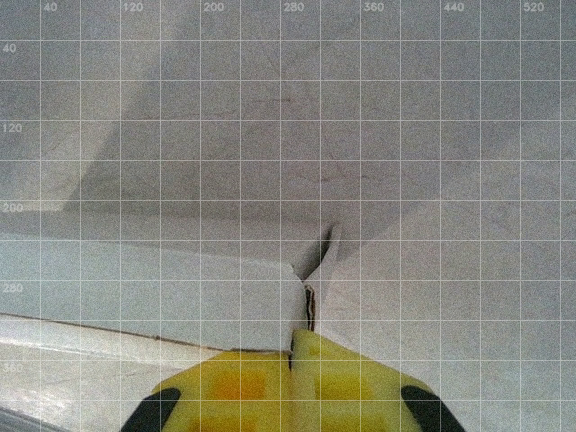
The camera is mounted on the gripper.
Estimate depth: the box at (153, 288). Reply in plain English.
9.1 cm from the camera.
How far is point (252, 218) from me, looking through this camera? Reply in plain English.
About 23.1 cm from the camera.
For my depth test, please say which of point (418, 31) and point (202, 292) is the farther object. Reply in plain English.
Point (418, 31) is the farther one.
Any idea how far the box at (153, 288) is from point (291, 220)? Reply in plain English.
It comes to 14.1 cm.
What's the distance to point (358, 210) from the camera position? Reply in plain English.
I'd say 21.7 cm.
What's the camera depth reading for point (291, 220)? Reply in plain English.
22.6 cm from the camera.
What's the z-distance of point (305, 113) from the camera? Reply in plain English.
The camera is 21.6 cm from point (305, 113).
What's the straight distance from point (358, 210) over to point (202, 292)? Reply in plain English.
The distance is about 14.7 cm.
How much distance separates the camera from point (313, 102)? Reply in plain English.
Its depth is about 21.5 cm.
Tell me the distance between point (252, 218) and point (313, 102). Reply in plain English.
roughly 8.2 cm
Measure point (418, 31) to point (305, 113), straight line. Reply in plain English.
Roughly 7.8 cm.
